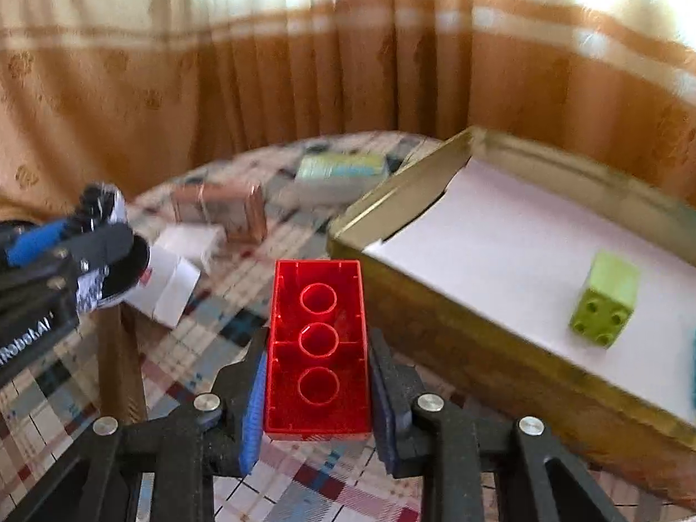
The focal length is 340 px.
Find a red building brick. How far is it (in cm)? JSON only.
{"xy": [317, 338], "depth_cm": 11.0}
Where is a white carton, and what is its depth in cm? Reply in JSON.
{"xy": [171, 282], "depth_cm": 19.3}
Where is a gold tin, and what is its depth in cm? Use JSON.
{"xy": [423, 305], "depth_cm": 13.5}
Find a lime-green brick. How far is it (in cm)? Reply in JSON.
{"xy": [607, 305], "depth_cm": 12.4}
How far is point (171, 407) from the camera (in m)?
0.15
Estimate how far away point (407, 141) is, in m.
0.35
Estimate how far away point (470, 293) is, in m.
0.18
